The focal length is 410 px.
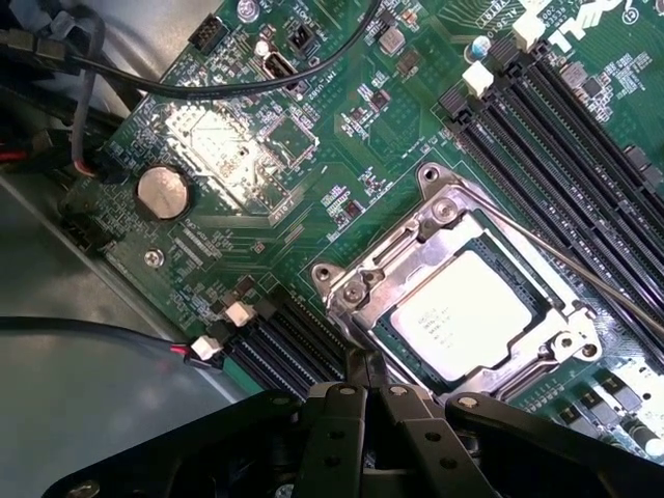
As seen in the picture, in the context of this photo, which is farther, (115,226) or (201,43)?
(115,226)

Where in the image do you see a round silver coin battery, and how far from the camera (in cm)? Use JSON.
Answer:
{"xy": [164, 191], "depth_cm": 15.7}

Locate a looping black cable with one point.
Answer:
[250, 87]

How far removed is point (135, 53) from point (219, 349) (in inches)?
4.88

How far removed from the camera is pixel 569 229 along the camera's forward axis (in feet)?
0.49

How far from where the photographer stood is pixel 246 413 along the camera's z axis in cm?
9.6

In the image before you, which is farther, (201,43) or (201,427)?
(201,43)

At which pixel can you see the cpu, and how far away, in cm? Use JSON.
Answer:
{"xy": [466, 314], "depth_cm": 15.4}

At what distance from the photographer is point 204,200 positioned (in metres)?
0.16

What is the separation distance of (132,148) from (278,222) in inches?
2.54

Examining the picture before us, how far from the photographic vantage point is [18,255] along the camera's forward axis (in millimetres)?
157

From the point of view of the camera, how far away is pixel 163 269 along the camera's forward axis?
16.9cm

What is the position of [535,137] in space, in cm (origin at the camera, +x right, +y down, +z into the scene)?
(7.3, -4.2, 14.5)

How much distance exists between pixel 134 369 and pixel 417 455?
5.06 inches

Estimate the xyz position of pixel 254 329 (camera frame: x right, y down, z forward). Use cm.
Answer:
(-3.0, 2.9, 15.9)

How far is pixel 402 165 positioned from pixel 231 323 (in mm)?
87

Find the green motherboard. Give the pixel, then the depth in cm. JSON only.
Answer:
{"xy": [342, 136], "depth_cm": 15.2}

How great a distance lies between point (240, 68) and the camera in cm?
14.9

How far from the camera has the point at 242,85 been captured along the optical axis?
124 millimetres

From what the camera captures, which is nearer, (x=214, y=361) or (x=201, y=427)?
(x=201, y=427)

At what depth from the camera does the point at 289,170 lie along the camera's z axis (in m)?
0.16
